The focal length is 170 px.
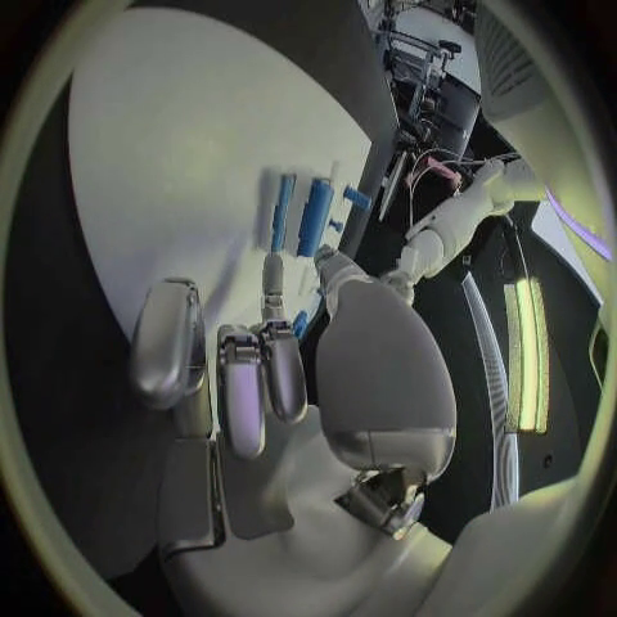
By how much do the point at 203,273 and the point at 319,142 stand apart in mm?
140

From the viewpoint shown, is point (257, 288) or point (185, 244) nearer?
point (185, 244)

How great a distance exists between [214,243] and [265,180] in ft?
0.167

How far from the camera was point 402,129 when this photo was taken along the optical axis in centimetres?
42.3

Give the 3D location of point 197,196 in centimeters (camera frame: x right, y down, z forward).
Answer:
(-5.6, -4.7, 7.3)

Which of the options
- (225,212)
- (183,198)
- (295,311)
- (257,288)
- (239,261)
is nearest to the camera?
(183,198)

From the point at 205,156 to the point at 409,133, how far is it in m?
0.690

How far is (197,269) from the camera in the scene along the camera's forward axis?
94 mm

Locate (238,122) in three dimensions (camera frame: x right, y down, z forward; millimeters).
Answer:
(-36, -81, 70)

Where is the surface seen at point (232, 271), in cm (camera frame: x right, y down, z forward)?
(-5.5, -2.2, 12.5)

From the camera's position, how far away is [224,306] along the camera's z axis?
133 mm

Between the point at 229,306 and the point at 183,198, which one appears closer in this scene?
the point at 183,198

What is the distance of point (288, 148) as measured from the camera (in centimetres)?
11.0

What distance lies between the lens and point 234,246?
0.377 feet

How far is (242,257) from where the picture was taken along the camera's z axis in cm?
12.8

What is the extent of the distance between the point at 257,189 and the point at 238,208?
0.061 feet

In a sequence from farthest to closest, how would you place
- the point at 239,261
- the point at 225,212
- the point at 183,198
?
the point at 239,261 → the point at 225,212 → the point at 183,198

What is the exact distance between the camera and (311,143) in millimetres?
128

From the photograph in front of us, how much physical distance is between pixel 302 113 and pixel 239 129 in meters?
0.061

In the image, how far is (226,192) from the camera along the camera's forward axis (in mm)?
88

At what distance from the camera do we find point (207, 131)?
5.9 centimetres

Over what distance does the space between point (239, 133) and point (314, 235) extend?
9.6cm

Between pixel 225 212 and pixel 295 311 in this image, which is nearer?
pixel 225 212
